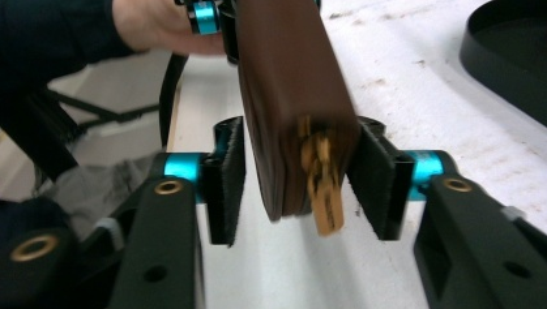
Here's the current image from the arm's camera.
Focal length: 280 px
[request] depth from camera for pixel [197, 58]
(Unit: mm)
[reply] Looks like 398 mm.
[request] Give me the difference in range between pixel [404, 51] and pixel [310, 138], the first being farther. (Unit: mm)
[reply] That's about 218 mm.
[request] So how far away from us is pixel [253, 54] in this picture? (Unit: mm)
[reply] About 108 mm from the camera.
